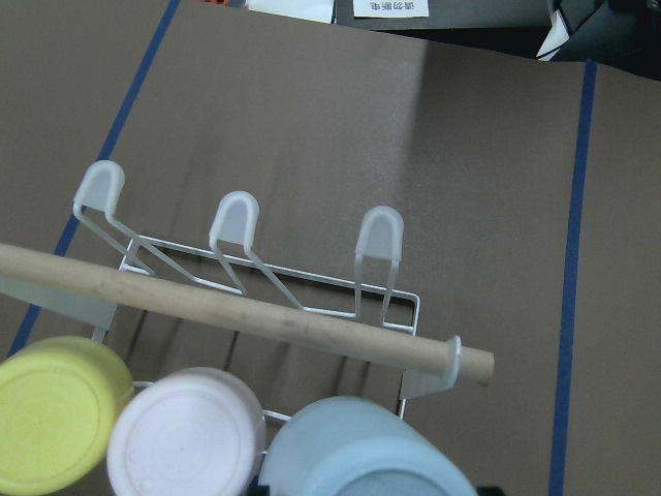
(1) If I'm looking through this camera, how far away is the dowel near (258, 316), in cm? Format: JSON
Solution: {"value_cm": 18.6}
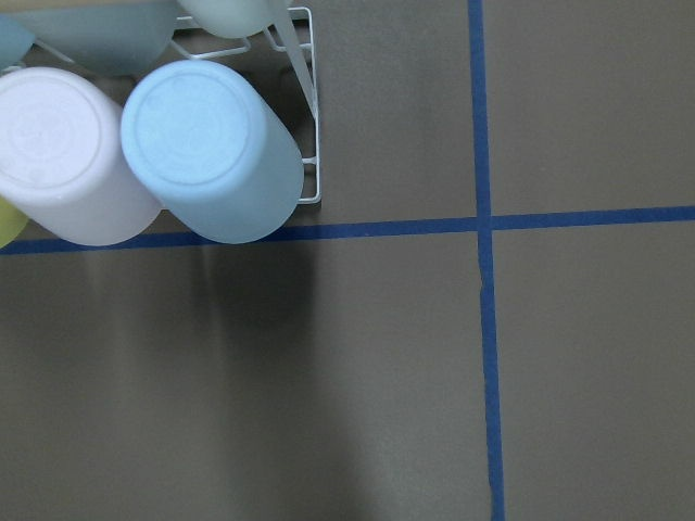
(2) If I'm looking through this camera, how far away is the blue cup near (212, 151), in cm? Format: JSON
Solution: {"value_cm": 19.2}
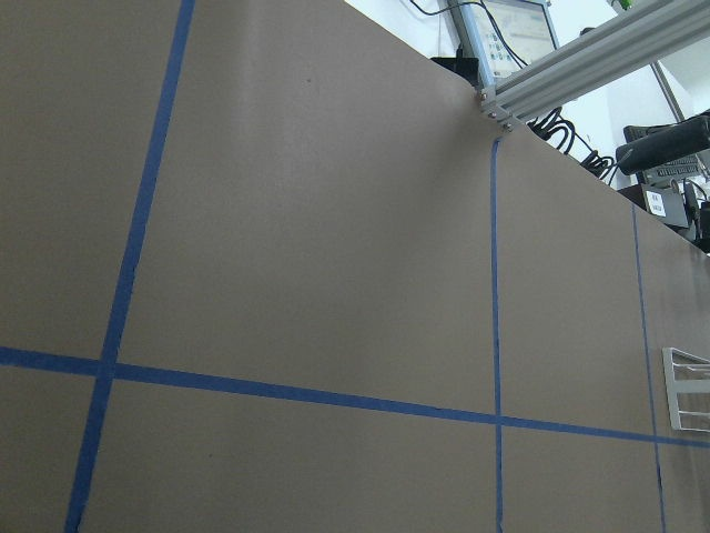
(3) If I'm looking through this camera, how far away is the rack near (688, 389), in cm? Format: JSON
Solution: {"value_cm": 82.2}
